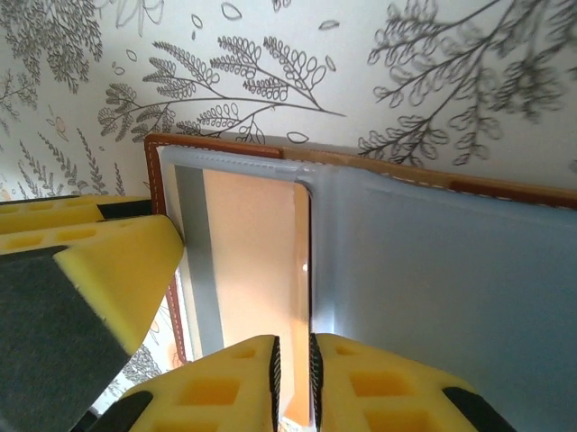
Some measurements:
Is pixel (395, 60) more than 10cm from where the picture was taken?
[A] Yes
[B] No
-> [B]
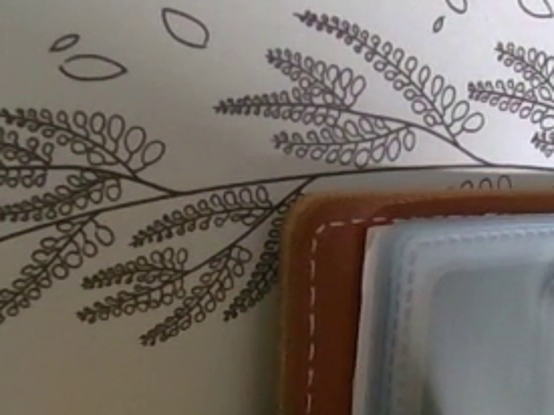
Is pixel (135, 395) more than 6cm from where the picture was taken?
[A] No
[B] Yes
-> [B]
